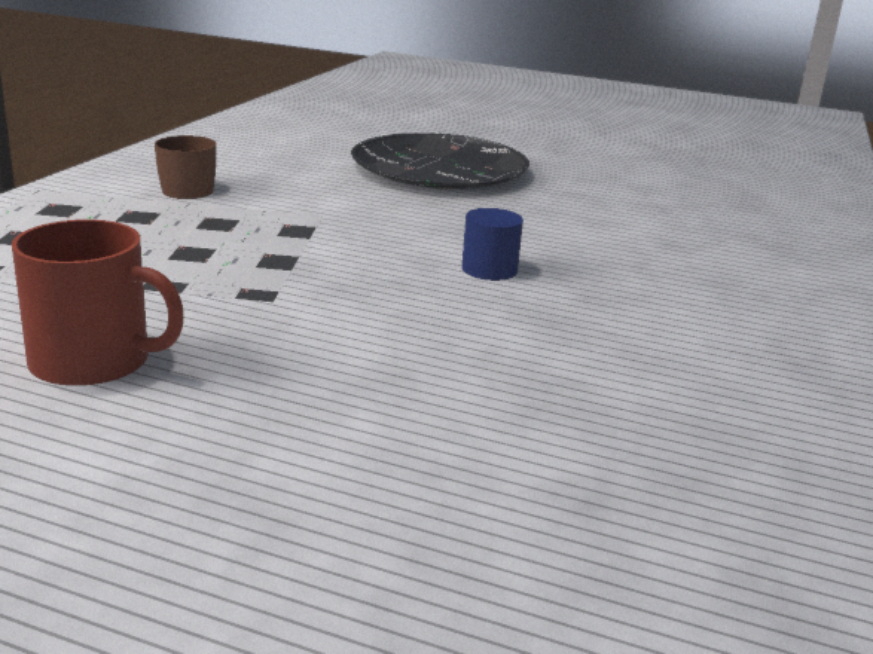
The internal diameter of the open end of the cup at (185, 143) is 58mm.
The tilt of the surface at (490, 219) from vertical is 89 degrees.
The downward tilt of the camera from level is 26 degrees.
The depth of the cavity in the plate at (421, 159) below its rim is 14mm.
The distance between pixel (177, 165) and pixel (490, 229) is 342mm.
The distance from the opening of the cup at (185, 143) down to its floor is 49mm.
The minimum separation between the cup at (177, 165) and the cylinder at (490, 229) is 292mm.
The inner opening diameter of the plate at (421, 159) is 200mm.
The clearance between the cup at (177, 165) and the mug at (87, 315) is 295mm.
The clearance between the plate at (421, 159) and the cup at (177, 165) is 160mm.
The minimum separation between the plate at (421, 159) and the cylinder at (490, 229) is 168mm.
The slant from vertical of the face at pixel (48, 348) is 0 degrees.
